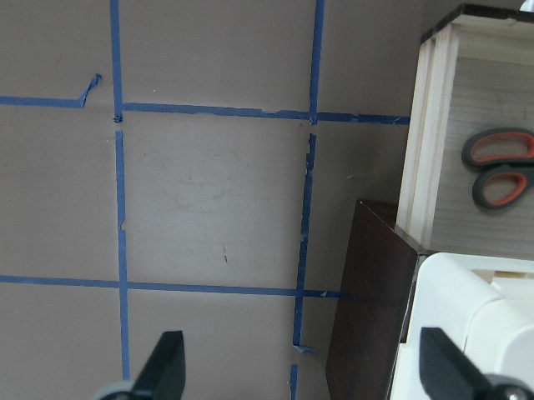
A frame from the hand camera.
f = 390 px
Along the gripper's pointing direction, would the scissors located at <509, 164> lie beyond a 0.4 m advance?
Nope

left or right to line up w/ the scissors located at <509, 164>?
right

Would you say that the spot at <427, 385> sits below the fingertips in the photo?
Yep

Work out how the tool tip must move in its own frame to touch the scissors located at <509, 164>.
0.215 m right, 0.069 m up, 0.219 m forward

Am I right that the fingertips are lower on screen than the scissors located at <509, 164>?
Yep

